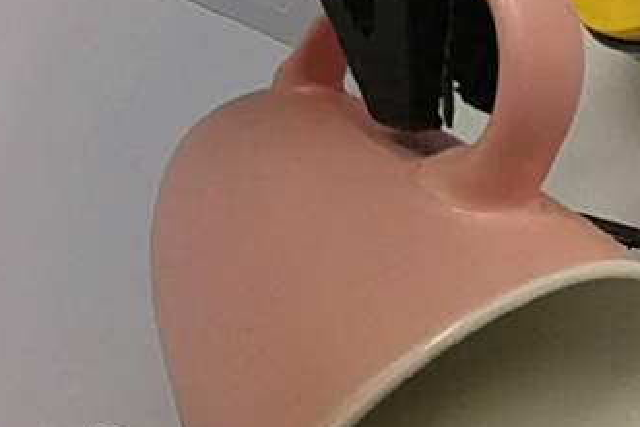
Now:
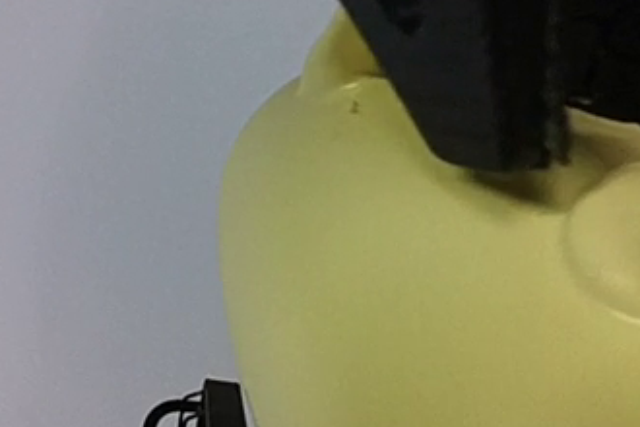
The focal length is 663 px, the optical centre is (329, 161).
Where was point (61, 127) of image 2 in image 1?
out of view
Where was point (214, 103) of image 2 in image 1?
[139, 150]
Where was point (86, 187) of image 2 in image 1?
[3, 214]
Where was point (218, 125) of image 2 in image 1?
[139, 172]
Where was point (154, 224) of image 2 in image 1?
[64, 261]
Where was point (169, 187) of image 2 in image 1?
[84, 227]
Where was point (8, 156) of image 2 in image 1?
out of view
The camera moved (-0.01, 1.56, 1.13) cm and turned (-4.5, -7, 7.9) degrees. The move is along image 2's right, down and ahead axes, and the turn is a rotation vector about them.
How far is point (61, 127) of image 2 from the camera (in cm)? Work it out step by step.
In image 1: out of view, so can't triangulate
Depth by eye ≈ 57.4 cm
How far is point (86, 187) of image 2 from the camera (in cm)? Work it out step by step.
In image 1: (3, 214)
Lens distortion: too large to triangulate
Depth by eye ≈ 55.8 cm
